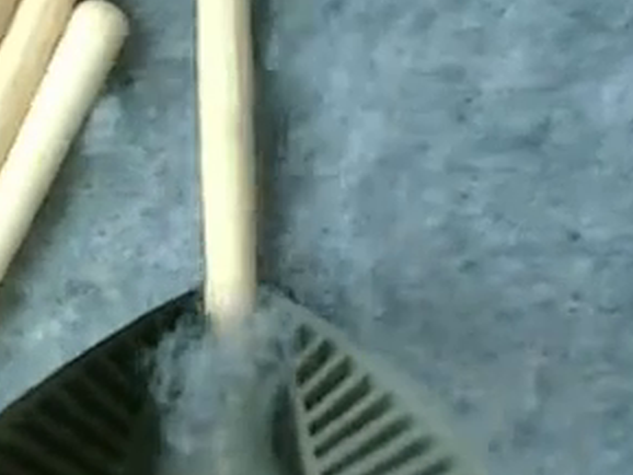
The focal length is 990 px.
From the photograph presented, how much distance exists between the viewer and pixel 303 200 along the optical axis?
114mm

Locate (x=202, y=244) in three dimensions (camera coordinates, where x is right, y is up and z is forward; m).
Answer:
(-0.014, -0.001, 0.117)

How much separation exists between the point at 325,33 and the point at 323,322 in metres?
0.035

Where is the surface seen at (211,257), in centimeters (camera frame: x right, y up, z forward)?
(-1.2, -0.2, 11.5)

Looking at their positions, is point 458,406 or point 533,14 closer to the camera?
point 533,14

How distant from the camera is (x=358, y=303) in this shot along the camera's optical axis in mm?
122

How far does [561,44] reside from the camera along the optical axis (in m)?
0.105

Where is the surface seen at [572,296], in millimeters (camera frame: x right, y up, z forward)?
(30, -7, 121)

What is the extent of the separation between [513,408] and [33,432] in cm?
6.1

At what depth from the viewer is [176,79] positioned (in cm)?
10.7

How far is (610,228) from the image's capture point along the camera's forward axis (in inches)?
4.59

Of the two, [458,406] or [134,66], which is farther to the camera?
[458,406]

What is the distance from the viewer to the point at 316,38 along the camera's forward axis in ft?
0.341

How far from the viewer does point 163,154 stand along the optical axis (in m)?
0.112

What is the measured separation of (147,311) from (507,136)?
0.156ft

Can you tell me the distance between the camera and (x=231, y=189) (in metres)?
0.110

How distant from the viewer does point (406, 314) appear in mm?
123

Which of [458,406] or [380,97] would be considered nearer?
[380,97]

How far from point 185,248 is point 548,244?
0.140 feet

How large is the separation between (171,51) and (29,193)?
0.023 meters
